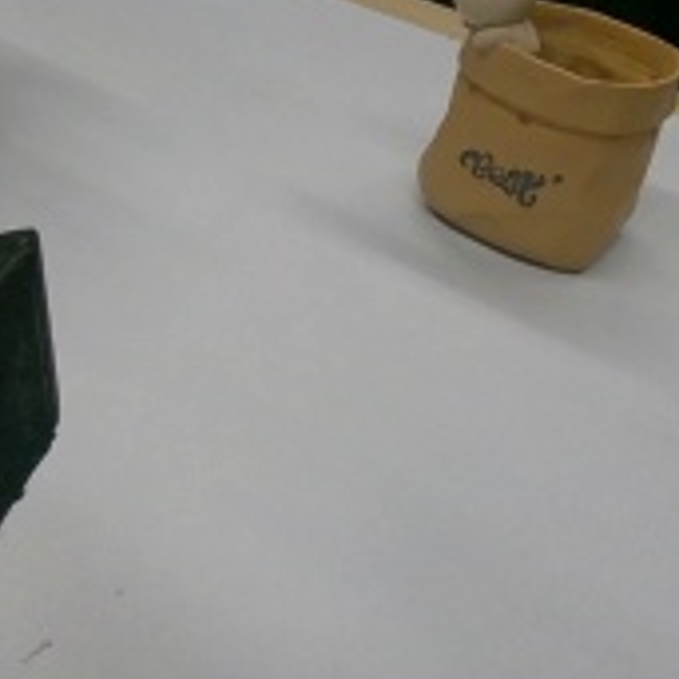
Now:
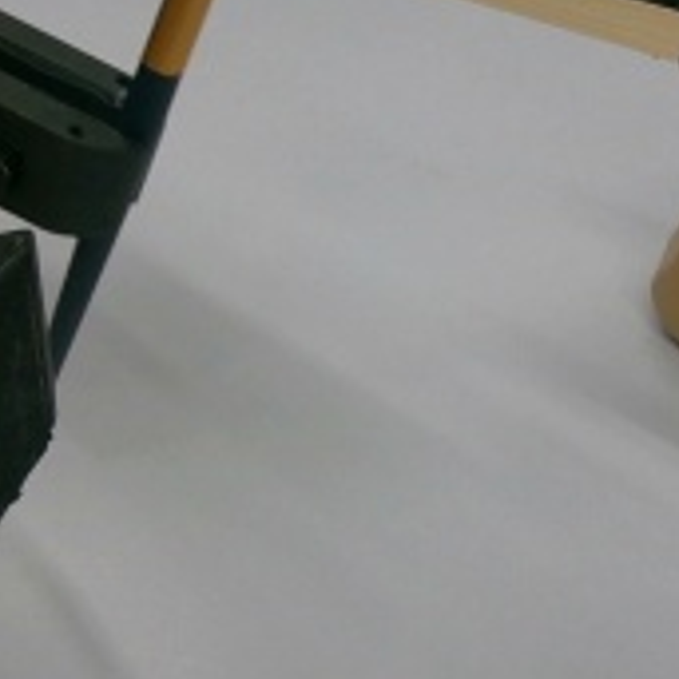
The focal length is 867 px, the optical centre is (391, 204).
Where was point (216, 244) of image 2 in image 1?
[56, 122]
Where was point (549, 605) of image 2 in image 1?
[312, 359]
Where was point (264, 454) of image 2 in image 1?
[87, 260]
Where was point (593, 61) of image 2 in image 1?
[399, 35]
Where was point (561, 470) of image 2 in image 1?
[333, 283]
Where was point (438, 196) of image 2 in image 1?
[256, 109]
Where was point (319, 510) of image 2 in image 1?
[132, 296]
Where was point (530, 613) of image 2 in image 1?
[296, 364]
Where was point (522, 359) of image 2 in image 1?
[311, 216]
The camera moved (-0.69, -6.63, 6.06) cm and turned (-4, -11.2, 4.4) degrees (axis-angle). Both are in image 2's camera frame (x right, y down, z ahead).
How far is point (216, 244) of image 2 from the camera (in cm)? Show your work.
Match in image 1: (56, 122)
Lens distortion: small
Without the rotation = (56, 122) rotated by (4, 11.2, -4.4) degrees = (230, 85)
Disparity in y = 85 − 244 = -159 px
Pixels from centre = 85 − 204 = -119 px
Depth = (focal length × move down − pixels from centre × move ahead) / disparity = (867 × (-6.63) − (-119) × 6.06) / (-159) = (-5748.21 − (-721.14)) / (-159) = -5027.07 / (-159) = 31.6 cm
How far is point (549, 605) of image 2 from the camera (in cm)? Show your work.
Match in image 1: (312, 359)
Lens distortion: small
Without the rotation = (312, 359) rotated by (4, 11.2, -4.4) degrees = (492, 296)
Disparity in y = 296 − 605 = -309 px
Pixels from centre = 296 − 204 = 92 px
Depth = (focal length × move down − pixels from centre × move ahead) / disparity = (867 × (-6.63) − 92 × 6.06) / (-309) = (-5748.21 − 557.52) / (-309) = -6305.73 / (-309) = 20.4 cm
